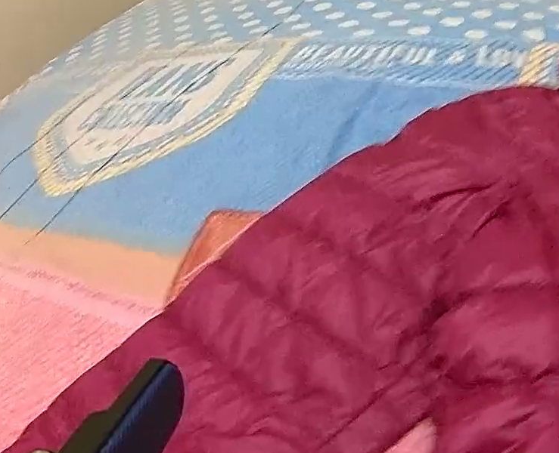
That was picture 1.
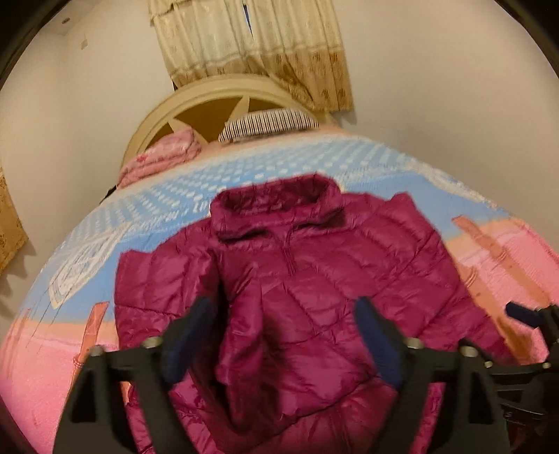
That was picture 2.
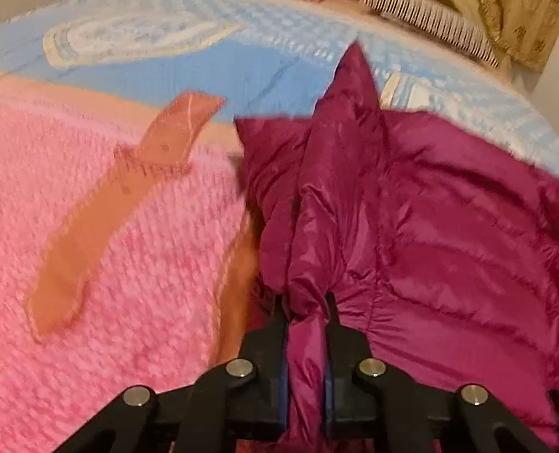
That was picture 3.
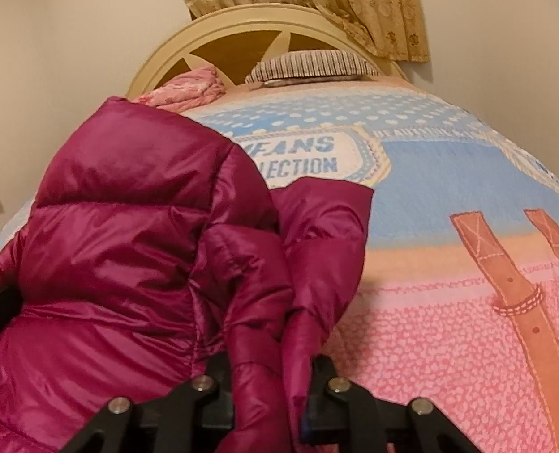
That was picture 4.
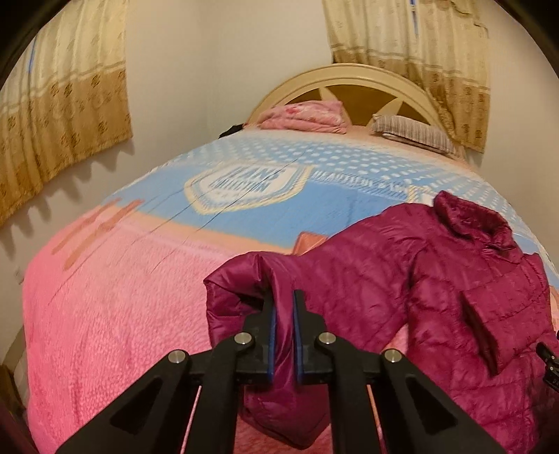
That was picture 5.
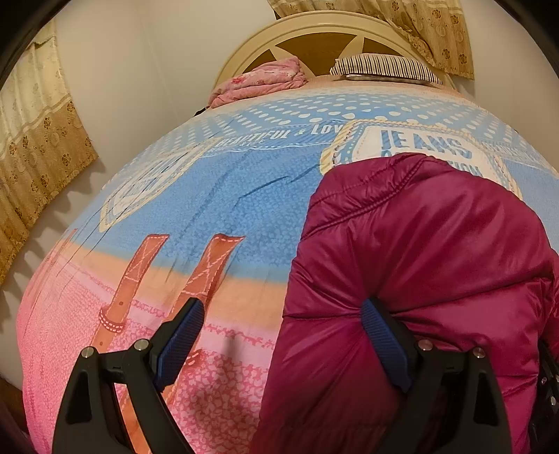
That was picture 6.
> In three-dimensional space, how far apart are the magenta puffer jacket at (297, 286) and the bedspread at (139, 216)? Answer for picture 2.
I'd say 57.5 centimetres.
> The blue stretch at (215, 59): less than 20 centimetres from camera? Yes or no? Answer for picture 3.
No
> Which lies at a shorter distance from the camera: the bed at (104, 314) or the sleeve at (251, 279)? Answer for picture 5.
The nearer one is the sleeve.
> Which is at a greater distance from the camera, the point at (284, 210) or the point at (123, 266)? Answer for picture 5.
The more distant is the point at (284, 210).
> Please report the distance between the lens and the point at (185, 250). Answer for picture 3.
Maybe 19.2 centimetres.
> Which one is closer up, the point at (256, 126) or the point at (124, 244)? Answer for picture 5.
The point at (124, 244).
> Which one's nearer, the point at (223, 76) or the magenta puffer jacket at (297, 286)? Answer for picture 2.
The magenta puffer jacket at (297, 286), it seems.
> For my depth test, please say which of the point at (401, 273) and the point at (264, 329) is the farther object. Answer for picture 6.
I'd go with the point at (264, 329).
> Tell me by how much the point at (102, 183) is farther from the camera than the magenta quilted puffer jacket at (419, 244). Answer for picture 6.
That's about 105.7 centimetres.
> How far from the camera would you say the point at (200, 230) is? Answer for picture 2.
37.4 centimetres, roughly.
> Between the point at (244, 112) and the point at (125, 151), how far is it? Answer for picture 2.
I'd say 108.0 centimetres.
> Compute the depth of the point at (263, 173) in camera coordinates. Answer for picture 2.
Roughly 64.4 centimetres from the viewpoint.
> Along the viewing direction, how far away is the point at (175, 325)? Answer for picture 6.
Maybe 8.0 centimetres.
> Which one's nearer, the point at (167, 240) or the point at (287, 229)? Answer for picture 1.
The closer one is the point at (287, 229).
